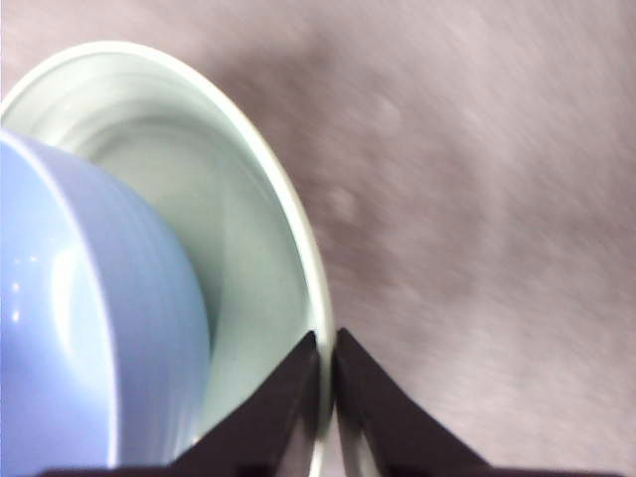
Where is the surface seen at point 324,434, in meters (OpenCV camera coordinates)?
(0.000, 0.048, 0.110)

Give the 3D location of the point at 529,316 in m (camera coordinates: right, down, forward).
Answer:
(0.075, 0.029, 0.167)

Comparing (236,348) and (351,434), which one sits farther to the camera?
(236,348)

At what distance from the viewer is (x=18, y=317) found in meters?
0.20

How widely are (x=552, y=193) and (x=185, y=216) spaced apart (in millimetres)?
141

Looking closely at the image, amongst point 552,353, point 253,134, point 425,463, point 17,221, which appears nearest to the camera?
point 425,463

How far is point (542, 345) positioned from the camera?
0.538 feet

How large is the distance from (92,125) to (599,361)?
211 millimetres

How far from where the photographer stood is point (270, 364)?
0.15 metres

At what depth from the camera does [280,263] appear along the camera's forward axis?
6.07 inches

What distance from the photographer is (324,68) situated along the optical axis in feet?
0.70

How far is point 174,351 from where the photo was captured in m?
0.13

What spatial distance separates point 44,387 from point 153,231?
10.7 cm

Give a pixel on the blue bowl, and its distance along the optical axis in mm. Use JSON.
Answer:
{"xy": [79, 328], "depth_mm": 196}

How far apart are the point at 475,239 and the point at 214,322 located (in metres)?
0.11

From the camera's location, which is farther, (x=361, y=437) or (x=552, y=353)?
(x=552, y=353)

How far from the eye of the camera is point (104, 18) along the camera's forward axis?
28.4cm

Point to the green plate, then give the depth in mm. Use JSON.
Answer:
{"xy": [228, 249], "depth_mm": 167}

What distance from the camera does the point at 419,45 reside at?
0.20 meters
